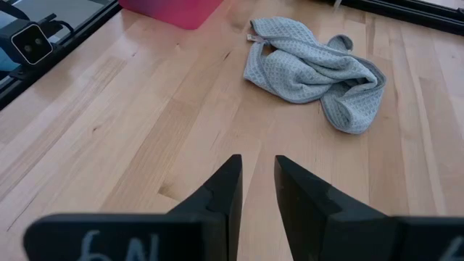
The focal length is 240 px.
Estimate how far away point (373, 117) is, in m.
0.33
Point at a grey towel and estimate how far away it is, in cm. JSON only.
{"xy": [309, 71], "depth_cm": 35.2}
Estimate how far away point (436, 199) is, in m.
0.28
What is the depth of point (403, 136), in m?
0.34
